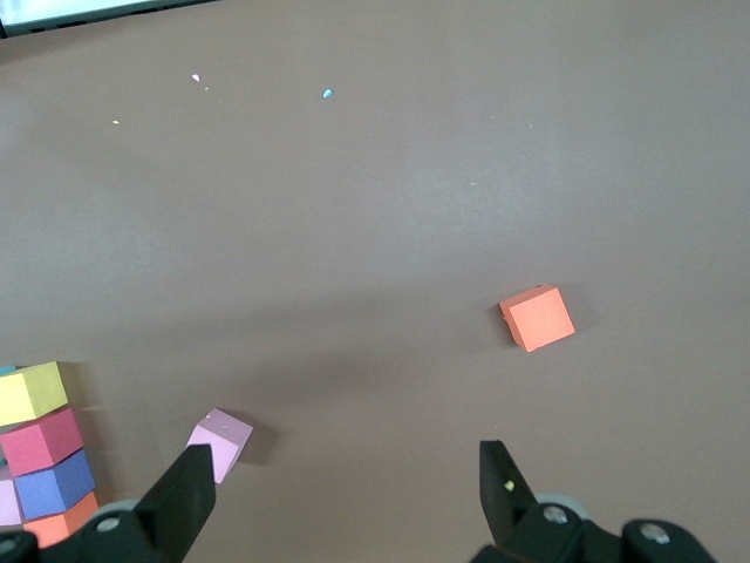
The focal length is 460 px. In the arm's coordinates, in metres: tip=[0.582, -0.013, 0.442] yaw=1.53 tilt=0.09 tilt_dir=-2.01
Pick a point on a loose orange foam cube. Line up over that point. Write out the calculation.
Loose orange foam cube: pixel (538, 318)
Spot straight below the gripper: (394, 300)
Gap right in the picture ≈ 0.173 m
Gap up in the picture ≈ -0.015 m
Picture right, in the arm's axes = (cos(yaw), sin(yaw)) = (cos(1.53), sin(1.53)) = (0.041, 0.999)
Picture up, in the arm's axes = (-sin(yaw), cos(yaw)) = (-0.999, 0.041)
Move = gap right × picture right + gap up × picture up = 0.173 × (0.041, 0.999) + (-0.015) × (-0.999, 0.041) = (0.022, 0.172) m
New position = tip + move = (0.582, -0.013) + (0.022, 0.172) = (0.604, 0.159) m
Distance to move = √(0.022² + 0.172²) = 0.173 m
Lined up to begin with (within 0.02 m)? 0.173 ≥ 0.02, so no
